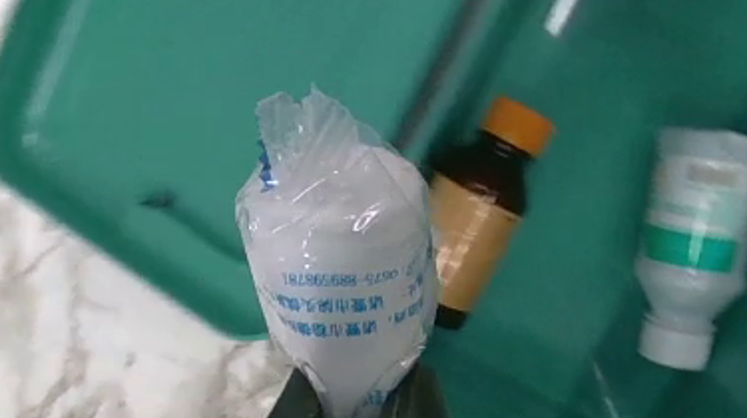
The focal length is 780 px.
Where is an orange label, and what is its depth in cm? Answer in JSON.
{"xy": [473, 227], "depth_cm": 32.7}
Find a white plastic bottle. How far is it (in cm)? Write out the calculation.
Position in the image: (708, 178)
Endpoints: (670, 367), (719, 131)
Apparent size = sqrt((719 - 670)^2 + (367 - 131)^2) = 241 px
Actual size ≈ 10.0 cm
Depth = focal length * actual size / apparent size = 780 * 10.0 / 241 = 32.4 cm
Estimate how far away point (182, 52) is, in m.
0.297
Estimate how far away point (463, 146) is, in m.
0.337
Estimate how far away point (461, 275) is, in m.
0.332
